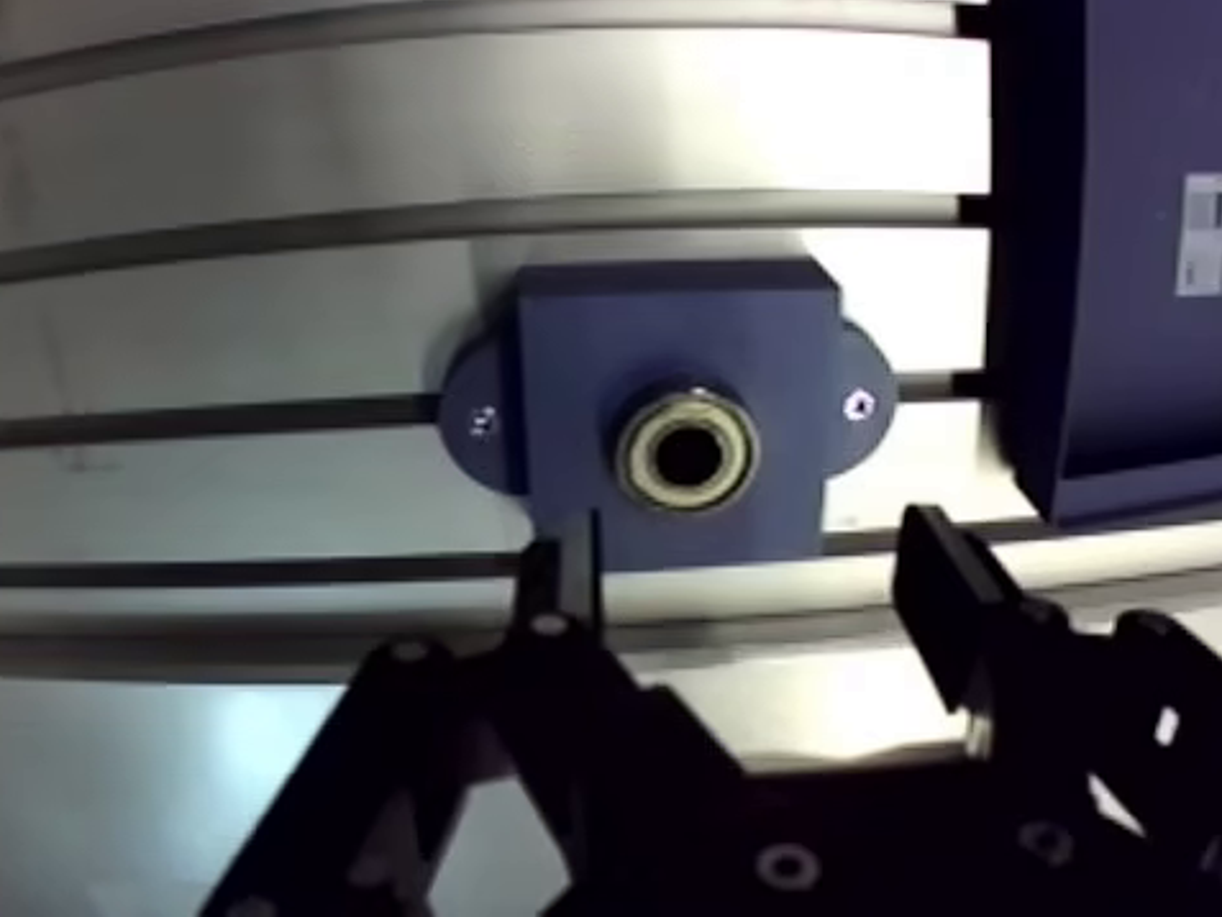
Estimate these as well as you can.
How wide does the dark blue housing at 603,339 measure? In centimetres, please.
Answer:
7.7 cm
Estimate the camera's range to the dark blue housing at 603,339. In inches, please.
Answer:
8.7 in
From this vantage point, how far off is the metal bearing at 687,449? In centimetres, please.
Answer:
23.4 cm
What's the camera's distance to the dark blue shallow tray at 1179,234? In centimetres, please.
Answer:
23.2 cm
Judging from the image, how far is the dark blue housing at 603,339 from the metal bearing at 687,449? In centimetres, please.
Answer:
3.4 cm
